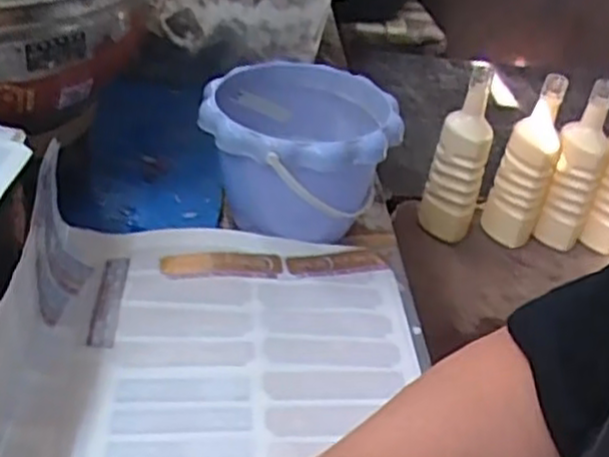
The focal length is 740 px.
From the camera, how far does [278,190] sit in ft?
1.804

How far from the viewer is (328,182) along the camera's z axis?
0.530m

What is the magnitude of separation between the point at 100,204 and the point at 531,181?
0.691 m

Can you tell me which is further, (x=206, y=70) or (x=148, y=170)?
(x=206, y=70)

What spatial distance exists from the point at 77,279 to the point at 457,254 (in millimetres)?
699

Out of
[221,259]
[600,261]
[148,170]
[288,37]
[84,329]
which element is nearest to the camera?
[84,329]

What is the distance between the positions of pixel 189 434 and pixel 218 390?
39 millimetres

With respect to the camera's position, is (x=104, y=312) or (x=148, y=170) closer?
(x=104, y=312)

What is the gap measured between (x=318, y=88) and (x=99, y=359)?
28.5 centimetres

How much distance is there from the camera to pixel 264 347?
506 mm

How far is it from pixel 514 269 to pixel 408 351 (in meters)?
0.623

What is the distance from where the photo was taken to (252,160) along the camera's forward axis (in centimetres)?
52.7

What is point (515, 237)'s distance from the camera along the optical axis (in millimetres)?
1135

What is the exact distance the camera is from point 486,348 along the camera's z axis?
36.4 centimetres

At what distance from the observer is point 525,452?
0.297 metres

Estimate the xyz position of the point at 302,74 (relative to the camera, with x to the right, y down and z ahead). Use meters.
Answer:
(-0.001, -0.129, 0.622)

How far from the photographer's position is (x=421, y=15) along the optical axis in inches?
96.24

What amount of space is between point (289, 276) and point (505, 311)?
549mm

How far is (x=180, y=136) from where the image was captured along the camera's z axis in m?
0.722

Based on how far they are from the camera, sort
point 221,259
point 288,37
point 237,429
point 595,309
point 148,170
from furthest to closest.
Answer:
point 288,37 > point 148,170 > point 221,259 > point 237,429 > point 595,309

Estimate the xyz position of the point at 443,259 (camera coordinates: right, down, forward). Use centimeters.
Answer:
(20.6, 4.5, 109.4)

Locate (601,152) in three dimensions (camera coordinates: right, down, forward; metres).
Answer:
(0.453, -0.115, 1.118)

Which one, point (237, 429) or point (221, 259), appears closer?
point (237, 429)
